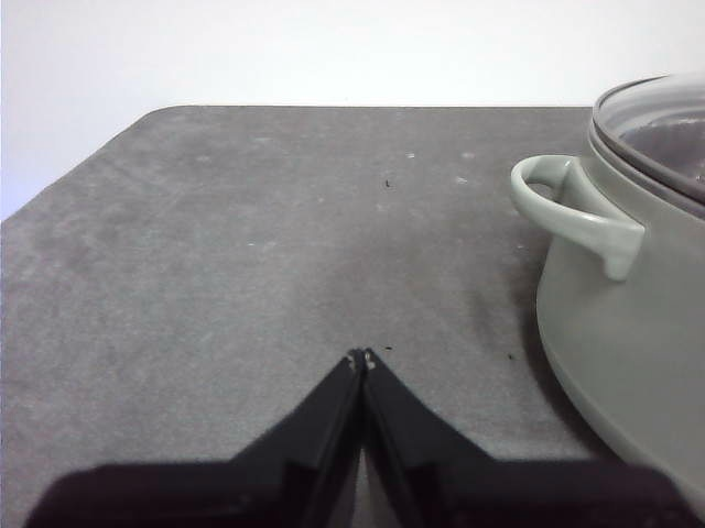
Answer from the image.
How far into the scene is point 444,30, counting from the camera?
A. 71 cm
B. 22 cm
C. 39 cm
D. 12 cm
A
camera to point 183,50 distance pls
A. 129 cm
B. 72 cm
B
Depth comparison between point 579,209 and point 571,94: which is farther?
A. point 579,209
B. point 571,94
B
Say the depth of point 466,342.
A. 32 cm
B. 19 cm
C. 11 cm
D. 7 cm
A
How far away from the viewer does point 234,41 sit?
A. 19 cm
B. 10 cm
C. 37 cm
D. 71 cm
D
Taking depth into account, what's the distance between point 579,209 and point 466,342?
A. 4 cm
B. 2 cm
C. 7 cm
D. 13 cm
D
